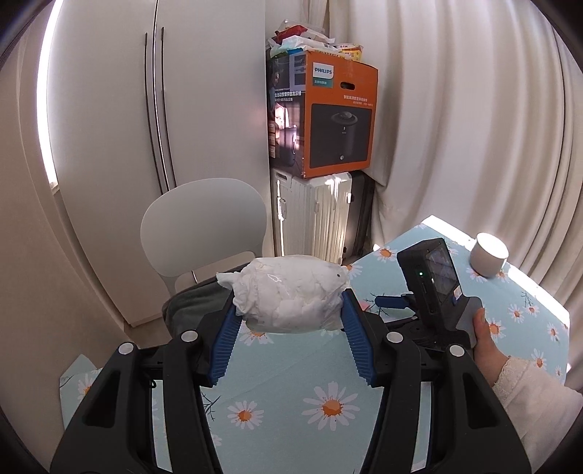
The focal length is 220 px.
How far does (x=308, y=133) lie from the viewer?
2.618 feet

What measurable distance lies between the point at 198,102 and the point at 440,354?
0.973 metres

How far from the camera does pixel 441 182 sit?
79.4cm

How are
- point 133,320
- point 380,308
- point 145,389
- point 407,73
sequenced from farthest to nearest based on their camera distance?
point 133,320, point 407,73, point 380,308, point 145,389

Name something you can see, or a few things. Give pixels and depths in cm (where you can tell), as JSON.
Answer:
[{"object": "white suitcase", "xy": [313, 215], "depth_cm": 97.8}, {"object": "orange box", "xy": [327, 116], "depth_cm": 79.5}, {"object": "daisy-print table", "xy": [291, 387], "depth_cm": 23.2}, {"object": "white mug", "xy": [488, 255]}]

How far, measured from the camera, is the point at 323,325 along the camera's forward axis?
0.108 metres

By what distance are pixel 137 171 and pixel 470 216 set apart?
1.379 meters

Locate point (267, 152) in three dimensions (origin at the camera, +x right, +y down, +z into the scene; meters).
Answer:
(-0.111, -0.411, 1.030)

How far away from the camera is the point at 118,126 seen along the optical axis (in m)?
0.582

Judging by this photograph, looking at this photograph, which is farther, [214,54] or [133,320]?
[133,320]

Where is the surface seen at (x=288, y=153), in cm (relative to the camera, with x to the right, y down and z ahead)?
(-0.8, -36.0, 91.8)

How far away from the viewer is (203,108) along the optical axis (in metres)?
0.746

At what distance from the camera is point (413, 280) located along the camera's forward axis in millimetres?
186

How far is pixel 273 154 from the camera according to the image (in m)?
1.031

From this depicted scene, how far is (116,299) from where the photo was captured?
866 mm

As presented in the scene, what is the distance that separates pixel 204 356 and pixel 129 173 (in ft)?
3.028

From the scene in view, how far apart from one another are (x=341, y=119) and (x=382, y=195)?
51.9 centimetres
